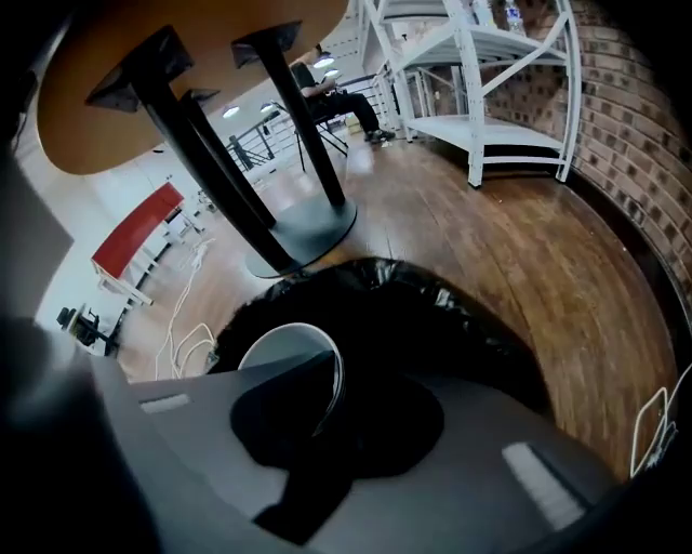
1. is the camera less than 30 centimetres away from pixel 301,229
No.
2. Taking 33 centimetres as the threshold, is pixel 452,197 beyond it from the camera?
Yes.
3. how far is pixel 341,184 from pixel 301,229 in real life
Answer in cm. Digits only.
39.8
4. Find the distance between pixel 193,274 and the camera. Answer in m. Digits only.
0.830
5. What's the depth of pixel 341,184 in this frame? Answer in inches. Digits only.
33.3
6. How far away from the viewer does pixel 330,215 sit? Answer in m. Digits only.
0.659
